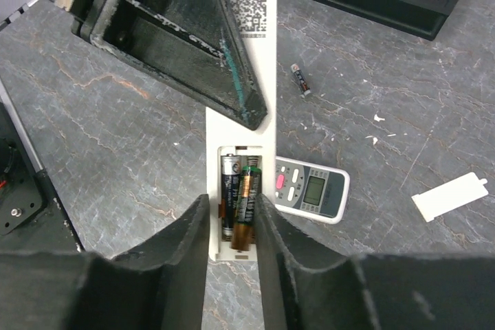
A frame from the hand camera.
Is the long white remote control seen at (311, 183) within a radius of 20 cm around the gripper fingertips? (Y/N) Y
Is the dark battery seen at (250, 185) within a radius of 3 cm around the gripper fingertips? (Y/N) Y
